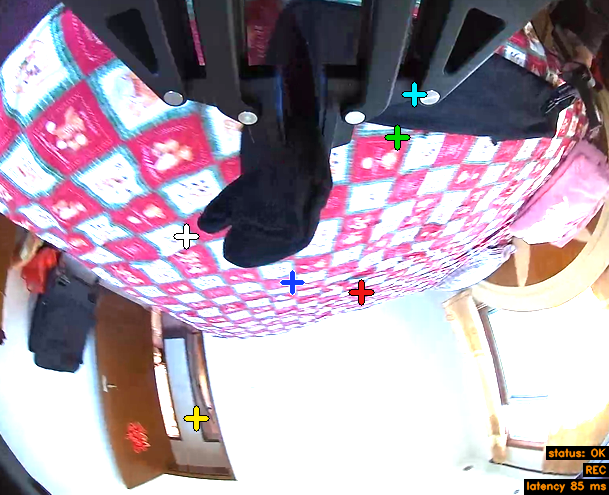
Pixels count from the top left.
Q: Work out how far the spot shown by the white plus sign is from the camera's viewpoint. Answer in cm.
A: 43.0
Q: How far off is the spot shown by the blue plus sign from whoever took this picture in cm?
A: 75.9
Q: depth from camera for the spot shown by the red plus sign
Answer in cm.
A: 114.1
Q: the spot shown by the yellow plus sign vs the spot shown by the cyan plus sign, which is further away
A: spot shown by the yellow plus sign
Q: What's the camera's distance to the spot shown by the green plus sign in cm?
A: 32.8
